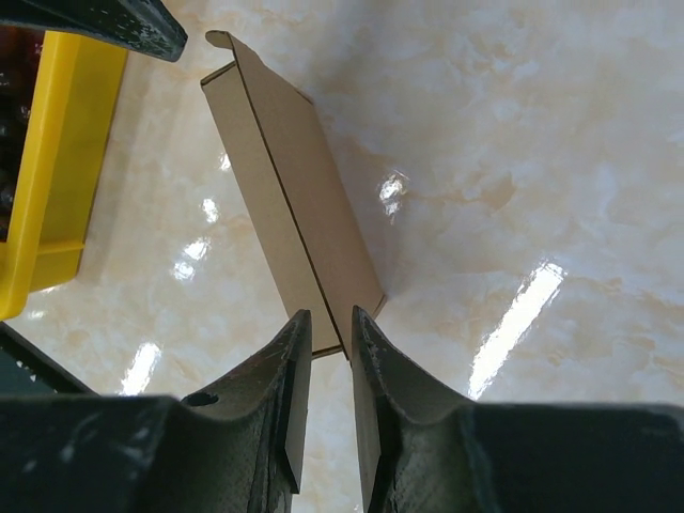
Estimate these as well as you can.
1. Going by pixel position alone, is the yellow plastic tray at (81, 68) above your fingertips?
yes
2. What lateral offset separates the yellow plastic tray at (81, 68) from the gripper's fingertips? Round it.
left 15 centimeters
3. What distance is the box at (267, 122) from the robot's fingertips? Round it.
8 centimeters
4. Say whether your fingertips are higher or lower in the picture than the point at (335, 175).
lower
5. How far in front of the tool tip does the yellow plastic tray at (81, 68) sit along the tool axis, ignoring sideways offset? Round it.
16 centimeters
